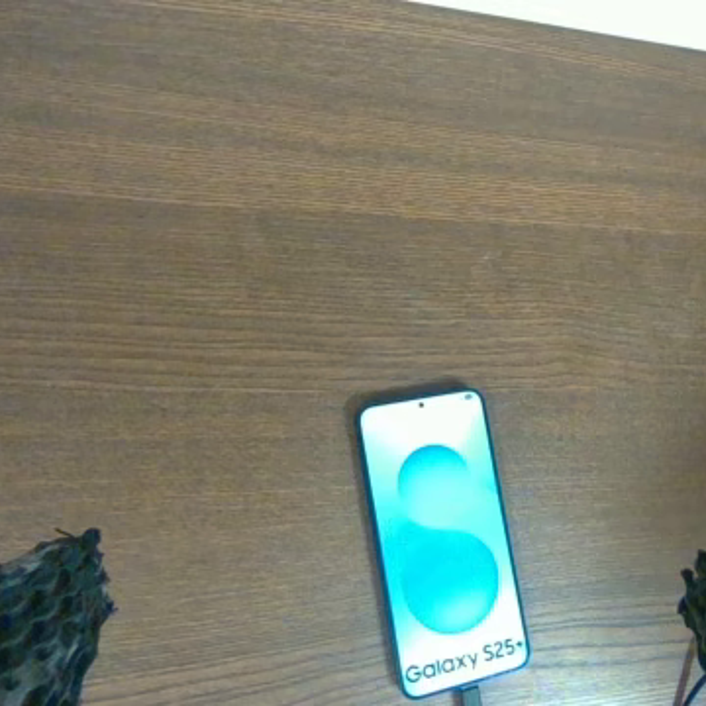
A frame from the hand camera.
Would the gripper have to move left or right to meet the phone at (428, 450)? Right
What forward advance puts the fingertips level with the phone? Approximately 22.6cm
